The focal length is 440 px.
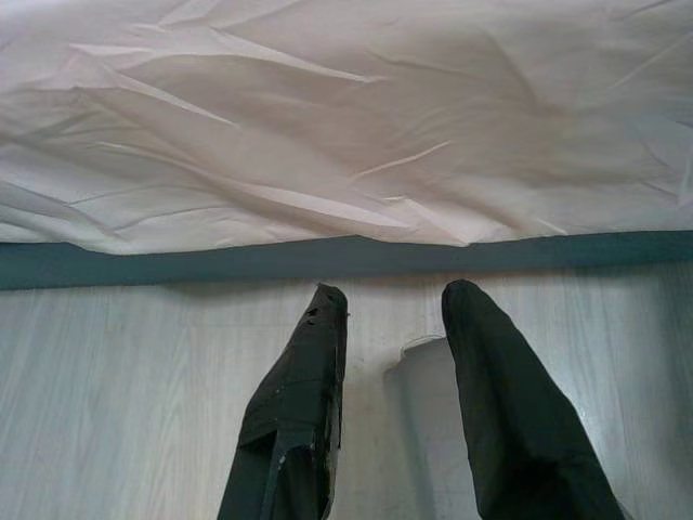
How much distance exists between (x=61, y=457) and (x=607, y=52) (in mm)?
717

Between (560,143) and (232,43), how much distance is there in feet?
0.59

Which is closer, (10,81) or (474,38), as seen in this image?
(474,38)

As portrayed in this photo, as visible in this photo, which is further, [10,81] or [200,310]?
[200,310]

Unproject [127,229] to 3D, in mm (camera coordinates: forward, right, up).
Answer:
(335, -172, 25)

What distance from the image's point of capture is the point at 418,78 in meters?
0.21

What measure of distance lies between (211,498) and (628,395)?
0.48m

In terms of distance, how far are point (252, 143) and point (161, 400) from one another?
0.44 m

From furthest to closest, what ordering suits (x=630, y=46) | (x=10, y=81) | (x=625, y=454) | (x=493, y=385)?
(x=625, y=454) > (x=10, y=81) > (x=630, y=46) > (x=493, y=385)

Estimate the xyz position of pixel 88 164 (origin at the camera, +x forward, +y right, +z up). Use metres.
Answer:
(0.283, -0.171, 0.063)

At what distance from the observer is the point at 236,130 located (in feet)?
0.82

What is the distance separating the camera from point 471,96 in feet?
0.73

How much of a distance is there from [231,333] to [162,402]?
0.12 meters

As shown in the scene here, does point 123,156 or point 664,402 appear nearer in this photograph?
point 123,156

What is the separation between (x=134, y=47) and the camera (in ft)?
0.69

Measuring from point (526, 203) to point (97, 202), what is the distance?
0.30m

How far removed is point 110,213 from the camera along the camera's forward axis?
323 mm

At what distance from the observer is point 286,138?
254 millimetres

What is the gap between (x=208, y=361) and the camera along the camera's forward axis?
0.57 meters

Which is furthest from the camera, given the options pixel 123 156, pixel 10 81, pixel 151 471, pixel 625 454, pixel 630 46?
pixel 151 471

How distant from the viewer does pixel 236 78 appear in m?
0.22

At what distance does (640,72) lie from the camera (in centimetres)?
20.3

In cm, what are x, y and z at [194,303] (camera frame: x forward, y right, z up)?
(61.0, -21.9, -5.8)
